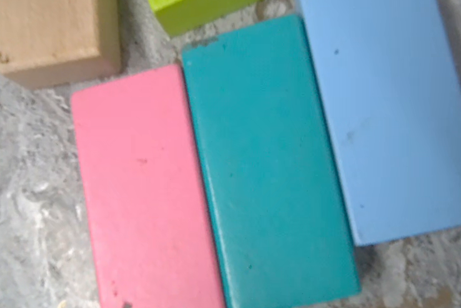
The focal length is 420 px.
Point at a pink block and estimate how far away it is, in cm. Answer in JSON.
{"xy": [140, 167], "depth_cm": 9.8}
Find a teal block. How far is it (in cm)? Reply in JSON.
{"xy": [281, 232], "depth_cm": 9.2}
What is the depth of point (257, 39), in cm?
9.7
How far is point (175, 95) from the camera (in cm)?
9.9
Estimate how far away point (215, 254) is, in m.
0.094
